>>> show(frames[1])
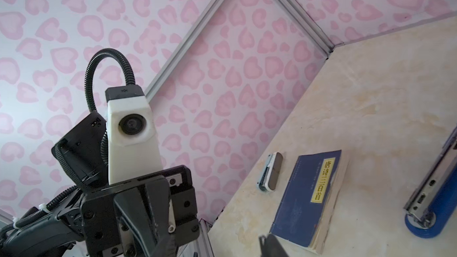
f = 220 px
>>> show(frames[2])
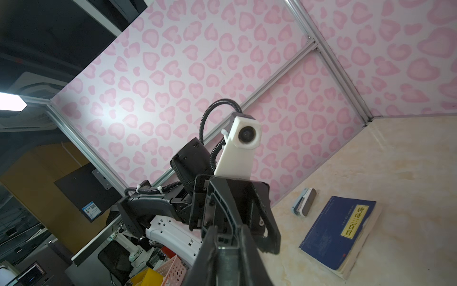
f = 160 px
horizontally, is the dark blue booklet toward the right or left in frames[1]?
right
